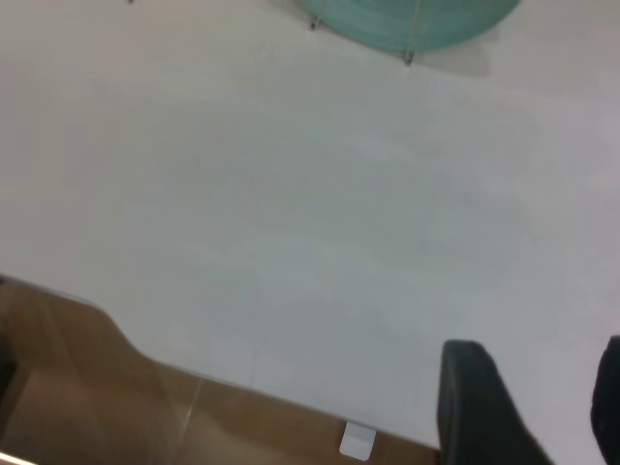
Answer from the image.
Which has the larger depth value, the surface at (170, 95) or the surface at (174, 424)?
Answer: surface at (174, 424)
Which one is farther, camera-wise: the surface at (116, 311) or the surface at (228, 449)?
Answer: surface at (228, 449)
Find the depth of the surface at (560, 228). Use cm.
Answer: 45.6
Need depth of the surface at (561, 288) from the camera. Use cm.
Answer: 43.9
